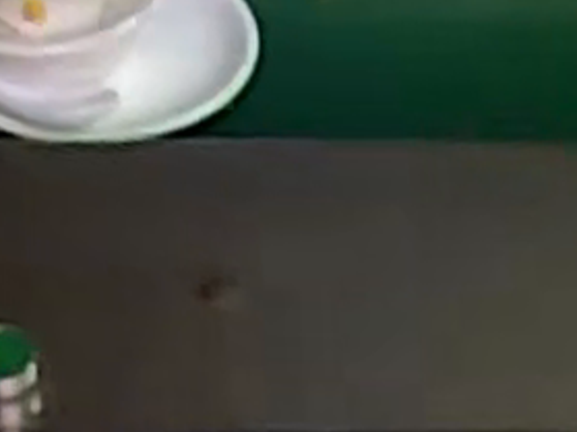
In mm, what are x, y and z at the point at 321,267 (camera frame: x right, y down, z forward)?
(12, 20, 627)

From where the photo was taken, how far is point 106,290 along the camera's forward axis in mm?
621

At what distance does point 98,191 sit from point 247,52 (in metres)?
0.119

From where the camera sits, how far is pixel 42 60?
0.731m

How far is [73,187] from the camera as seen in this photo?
66.2 centimetres

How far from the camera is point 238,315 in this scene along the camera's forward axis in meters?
0.612

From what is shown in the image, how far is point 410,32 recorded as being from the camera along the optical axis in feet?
2.752

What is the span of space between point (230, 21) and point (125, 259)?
0.163 metres

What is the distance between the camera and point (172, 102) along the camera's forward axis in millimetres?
737

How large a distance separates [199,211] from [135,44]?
120 mm

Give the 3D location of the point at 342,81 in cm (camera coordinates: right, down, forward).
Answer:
(2.8, -7.0, 85.8)

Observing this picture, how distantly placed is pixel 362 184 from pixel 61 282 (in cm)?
12.9

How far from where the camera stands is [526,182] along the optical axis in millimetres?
669

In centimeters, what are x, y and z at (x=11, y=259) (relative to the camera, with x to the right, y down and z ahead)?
(-10.8, 1.7, 62.9)

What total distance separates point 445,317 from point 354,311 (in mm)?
34

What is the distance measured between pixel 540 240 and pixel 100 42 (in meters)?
0.220

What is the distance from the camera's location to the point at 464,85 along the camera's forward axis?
0.857m

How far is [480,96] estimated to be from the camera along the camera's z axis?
0.867m
